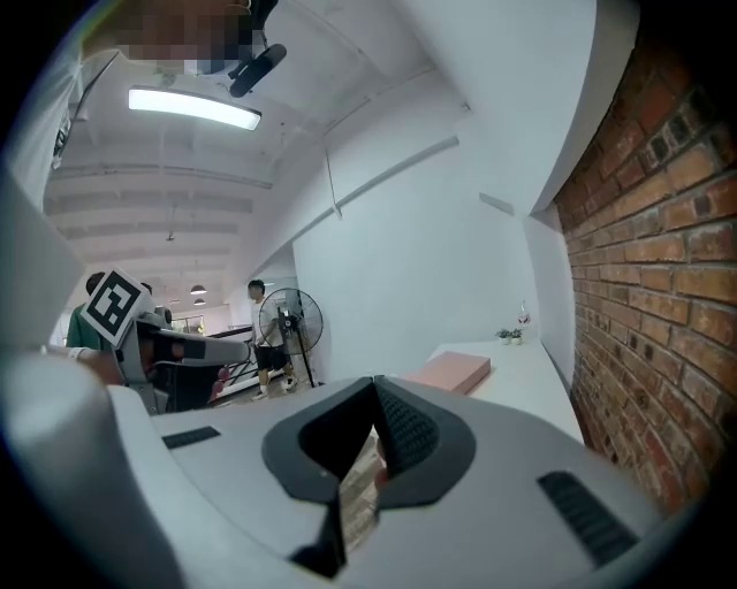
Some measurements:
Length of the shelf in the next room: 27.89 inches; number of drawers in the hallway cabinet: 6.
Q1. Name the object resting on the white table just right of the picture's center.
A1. It is a flat pink box.

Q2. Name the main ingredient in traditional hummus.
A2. Chickpeas

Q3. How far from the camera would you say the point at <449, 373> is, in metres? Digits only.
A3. 0.60

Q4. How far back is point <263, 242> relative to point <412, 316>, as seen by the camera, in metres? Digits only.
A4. 1.57

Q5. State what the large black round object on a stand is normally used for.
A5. Moving air to cool people

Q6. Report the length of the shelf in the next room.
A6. The shelf in the next room is 27.89 inches long.

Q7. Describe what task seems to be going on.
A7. Using a hand-held gripper near a table

